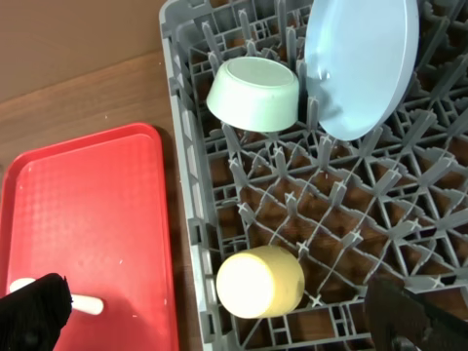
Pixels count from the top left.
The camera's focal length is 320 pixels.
**Question:** In the camera image, does the white spoon at (87,303) fail to be on the gripper's right?
**Answer:** yes

**Question:** Turning the photo 90 degrees so its right edge becomes the bottom, would the white spoon at (87,303) be below or above the gripper?
**Answer:** above

**Question:** Which way should the wrist camera pan, left or right, to bring the light blue bowl at (362,30) to the middle of the image?
**Answer:** right

